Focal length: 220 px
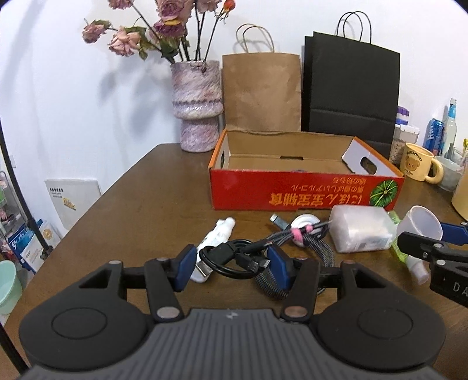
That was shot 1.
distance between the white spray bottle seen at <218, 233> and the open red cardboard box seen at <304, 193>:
145 mm
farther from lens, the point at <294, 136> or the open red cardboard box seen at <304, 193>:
The point at <294, 136>
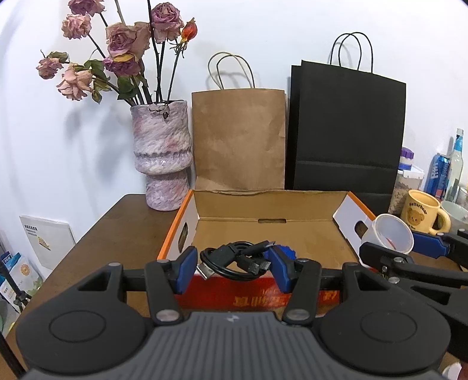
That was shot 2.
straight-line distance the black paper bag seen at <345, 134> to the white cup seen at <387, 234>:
290 mm
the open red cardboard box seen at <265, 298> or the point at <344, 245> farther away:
The point at <344, 245>
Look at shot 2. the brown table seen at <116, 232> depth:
408 mm
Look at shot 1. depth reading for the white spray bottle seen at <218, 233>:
258 mm
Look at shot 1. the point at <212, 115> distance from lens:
516 mm
